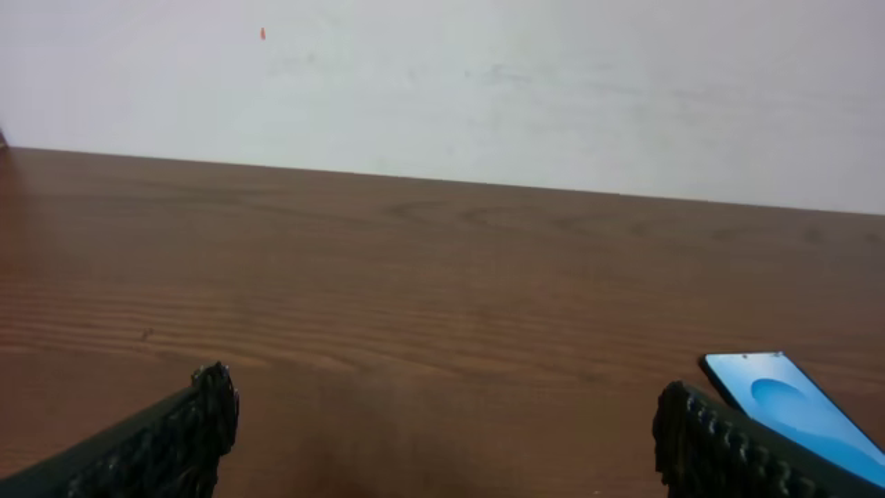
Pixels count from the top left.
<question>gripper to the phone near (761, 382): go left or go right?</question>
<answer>right</answer>
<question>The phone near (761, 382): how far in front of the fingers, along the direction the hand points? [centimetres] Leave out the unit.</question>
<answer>18</answer>
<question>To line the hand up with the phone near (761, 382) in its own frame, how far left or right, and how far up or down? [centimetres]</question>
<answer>right 23 and down 16</answer>
